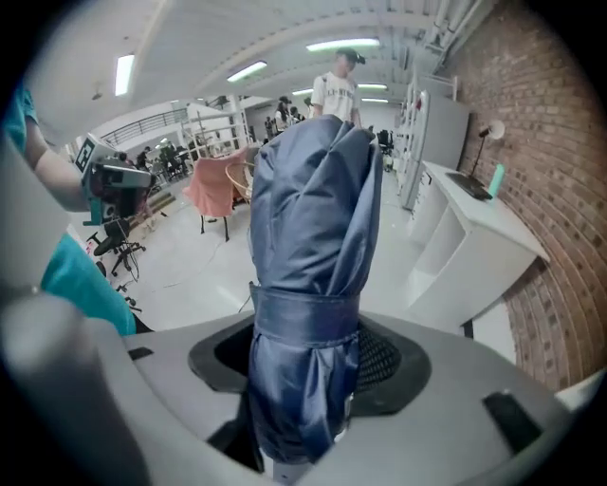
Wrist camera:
Who's closer to the camera, the spot at (x=195, y=309) or the spot at (x=243, y=166)?
the spot at (x=195, y=309)
Tell me how far into the scene the spot at (x=411, y=234) sits, measured from the camera. Answer in cm. A rough figure will do. Don't use digits.
one hundred thirty-three centimetres
Depth of the spot at (x=191, y=284) from the viewer, in cm? A rough figure will do. Don't use digits.
one hundred three centimetres
